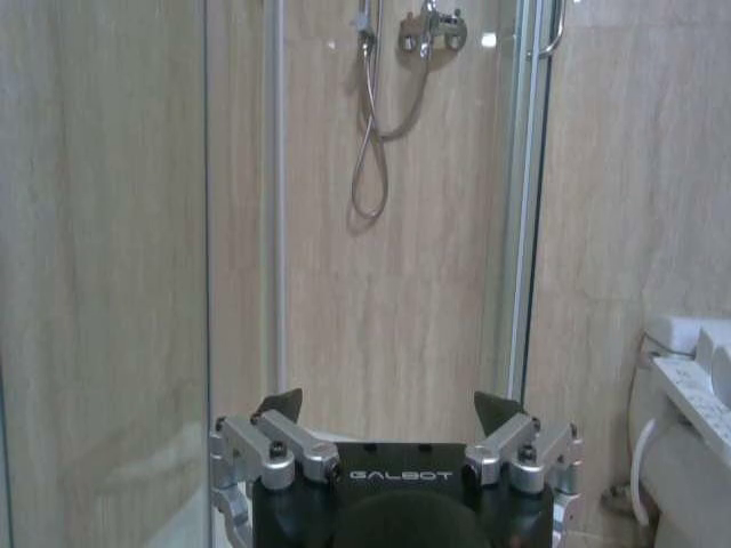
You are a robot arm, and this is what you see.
Operator: I want to know how far the surface at [174, 266] is from the camera.
Robot: About 48.2cm.
Operator: I want to know how far the surface at [186, 177] is from the camera.
Robot: About 46.9cm.
Operator: I want to know how far the surface at [476, 81] is from the camera.
Robot: About 108.6cm.
Operator: I want to know how far the surface at [127, 272] is from the camera.
Robot: About 49.6cm.
Operator: I want to know how far the surface at [249, 385] is from the camera.
Robot: About 122.9cm.
Operator: I want to know how far the surface at [152, 88] is from the camera.
Robot: About 47.2cm.
Operator: At what distance from the camera does the surface at [546, 400] appear?
Robot: About 110.8cm.
Operator: Kindly provide the distance between the surface at [174, 266] and the surface at [476, 81].
Robot: About 93.4cm.
